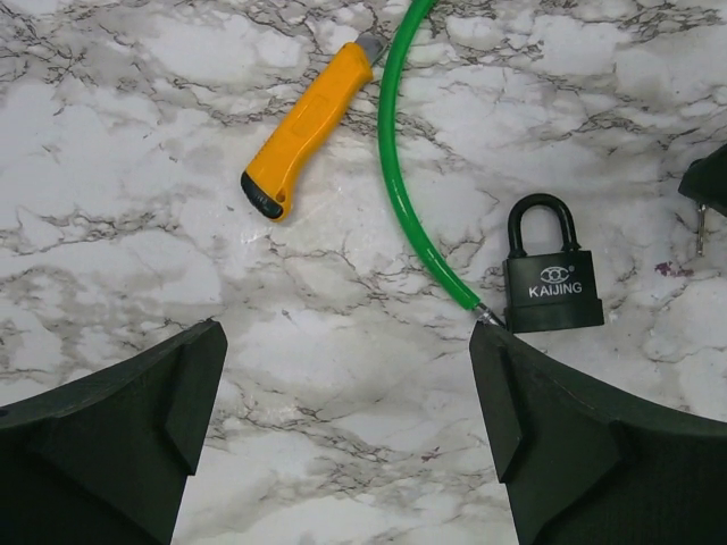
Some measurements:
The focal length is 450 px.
With col = 1 - int(2 * x / width), which index would the black padlock get, column 1 or column 0? Format: JSON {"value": "column 0"}
If the arm reached for the image centre instead of the black padlock, which way would it be off from the black padlock, left or right? Format: JSON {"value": "left"}
